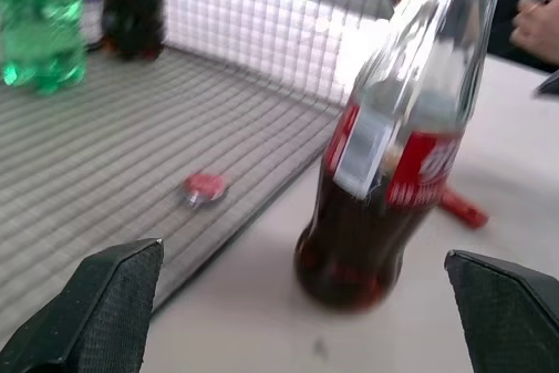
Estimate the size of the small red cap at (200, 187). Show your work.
Real size: about 2.3 cm
Edges: (188, 192), (223, 181)
Size in the image = sqrt((223 - 188)^2 + (192 - 181)^2) = 37 px
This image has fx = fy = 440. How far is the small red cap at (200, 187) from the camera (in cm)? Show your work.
Distance from the camera = focal length * real size / size in the image = 440 * 2.3 / 37 = 27.4 cm
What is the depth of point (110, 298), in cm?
7.0
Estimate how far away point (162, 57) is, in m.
0.426
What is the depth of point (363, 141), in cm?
17.1
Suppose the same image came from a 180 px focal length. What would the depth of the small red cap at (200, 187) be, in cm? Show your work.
Distance from the camera = focal length * real size / size in the image = 180 * 2.3 / 37 = 11.2 cm
